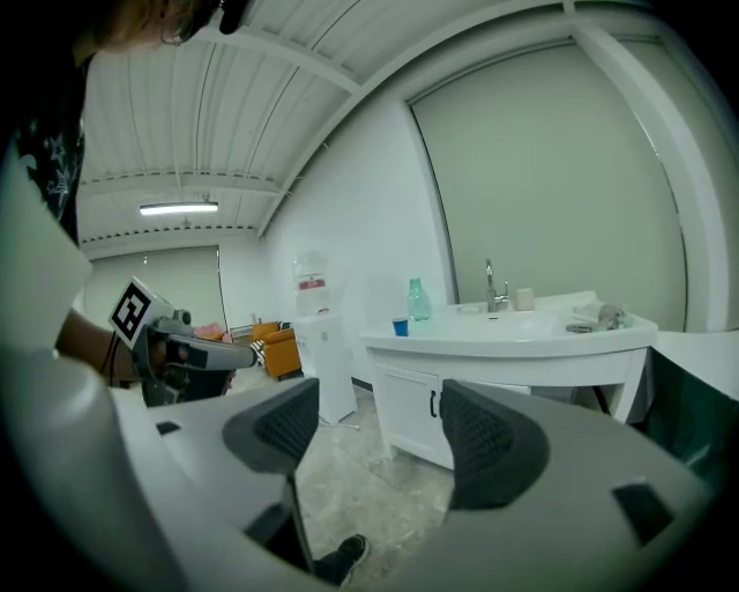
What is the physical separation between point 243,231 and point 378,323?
404.3 cm

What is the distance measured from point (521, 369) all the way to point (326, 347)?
1132 millimetres

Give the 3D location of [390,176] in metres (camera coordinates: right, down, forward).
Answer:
(0.123, -0.853, 1.135)

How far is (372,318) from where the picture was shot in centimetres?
143.5

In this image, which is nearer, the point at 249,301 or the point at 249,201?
the point at 249,201

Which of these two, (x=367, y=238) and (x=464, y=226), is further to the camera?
(x=367, y=238)

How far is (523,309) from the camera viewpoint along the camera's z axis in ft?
2.101

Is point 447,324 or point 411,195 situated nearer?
point 447,324

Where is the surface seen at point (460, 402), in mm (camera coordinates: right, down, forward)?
(41, 53, 70)

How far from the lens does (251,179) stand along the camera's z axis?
1.992m

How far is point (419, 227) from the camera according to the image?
1.045m

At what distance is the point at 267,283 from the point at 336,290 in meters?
2.860

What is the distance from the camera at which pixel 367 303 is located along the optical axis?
145.0 centimetres

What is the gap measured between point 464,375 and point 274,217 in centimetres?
386.6

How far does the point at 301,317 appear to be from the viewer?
1258 millimetres

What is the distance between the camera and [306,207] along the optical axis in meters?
2.046

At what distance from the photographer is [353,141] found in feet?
4.421
